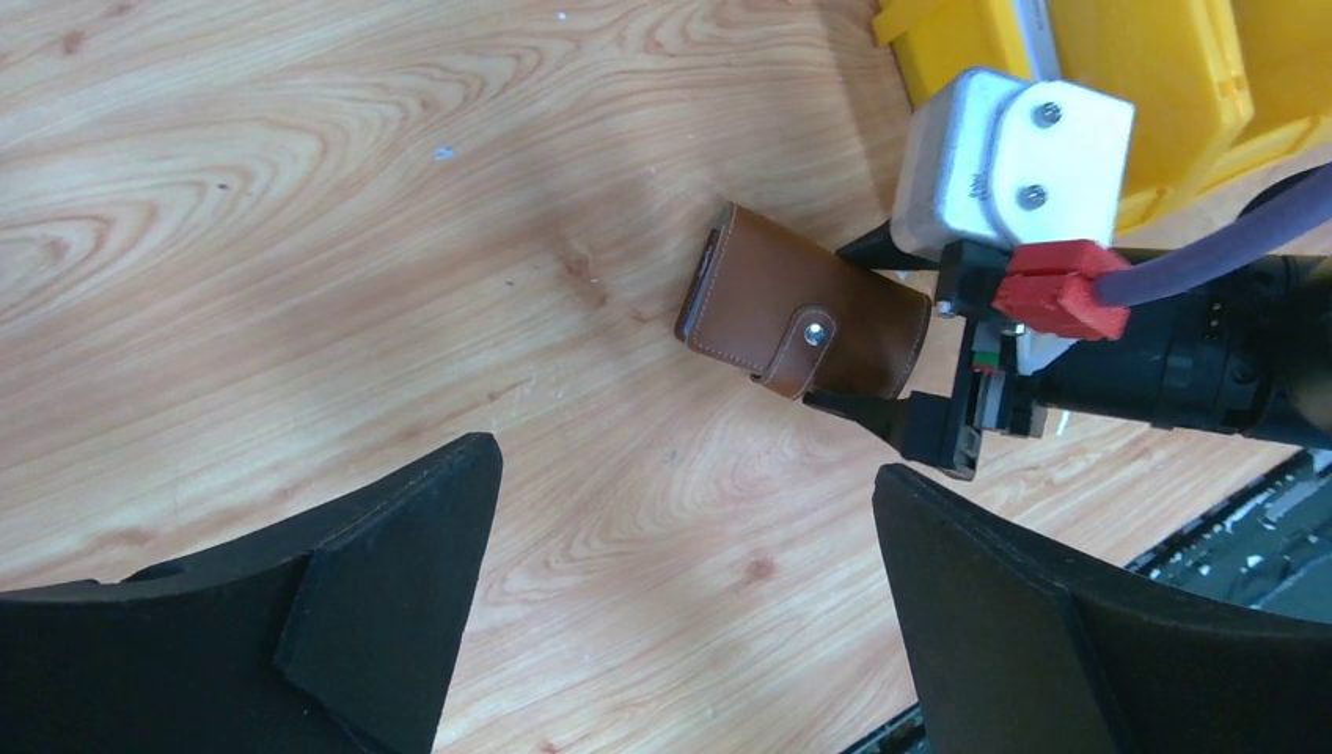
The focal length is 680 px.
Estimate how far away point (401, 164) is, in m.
0.287
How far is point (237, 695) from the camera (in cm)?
6.8
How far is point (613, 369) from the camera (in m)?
0.317
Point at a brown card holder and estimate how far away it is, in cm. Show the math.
Location: (775, 289)
Edges: (698, 270), (910, 372)
Size in pixels = √((910 - 698)² + (372 - 270)²) = 235 px
Physical size ≈ 10.8 cm
Distance = focal length × physical size / size in pixels = 680 × 10.8 / 235 = 31.3 cm
